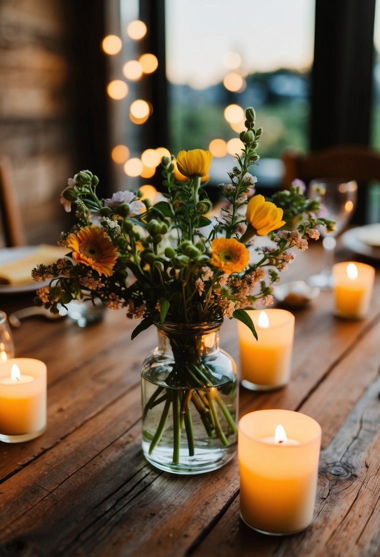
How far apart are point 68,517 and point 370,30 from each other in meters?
2.46

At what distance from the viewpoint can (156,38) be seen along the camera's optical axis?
3.02m

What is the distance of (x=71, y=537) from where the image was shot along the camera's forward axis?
25.4 inches

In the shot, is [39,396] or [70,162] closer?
[39,396]

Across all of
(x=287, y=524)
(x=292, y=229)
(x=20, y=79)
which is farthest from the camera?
(x=20, y=79)

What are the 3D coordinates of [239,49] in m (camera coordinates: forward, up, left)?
(2.88, 1.12, -0.24)

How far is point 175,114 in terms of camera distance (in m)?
3.16

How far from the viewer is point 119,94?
9.77 ft

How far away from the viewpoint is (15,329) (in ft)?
3.96

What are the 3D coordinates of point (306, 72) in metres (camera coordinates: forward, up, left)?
(2.74, 0.96, -0.54)

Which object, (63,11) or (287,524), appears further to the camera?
(63,11)

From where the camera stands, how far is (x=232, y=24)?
285 cm

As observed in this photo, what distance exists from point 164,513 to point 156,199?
2.67 ft

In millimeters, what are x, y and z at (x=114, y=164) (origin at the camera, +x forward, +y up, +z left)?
(3076, 594, 394)

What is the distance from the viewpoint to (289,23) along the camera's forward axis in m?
2.72

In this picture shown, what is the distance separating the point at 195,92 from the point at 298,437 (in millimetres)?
2638

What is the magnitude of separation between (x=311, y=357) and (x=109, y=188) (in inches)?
86.4

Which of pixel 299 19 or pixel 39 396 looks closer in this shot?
pixel 39 396

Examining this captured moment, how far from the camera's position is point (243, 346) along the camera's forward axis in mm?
1014

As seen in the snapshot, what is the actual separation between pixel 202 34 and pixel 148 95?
1.36 feet

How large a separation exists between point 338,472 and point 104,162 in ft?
8.25

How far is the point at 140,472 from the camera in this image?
771 mm

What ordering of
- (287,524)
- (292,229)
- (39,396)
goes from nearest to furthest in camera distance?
(287,524) → (39,396) → (292,229)
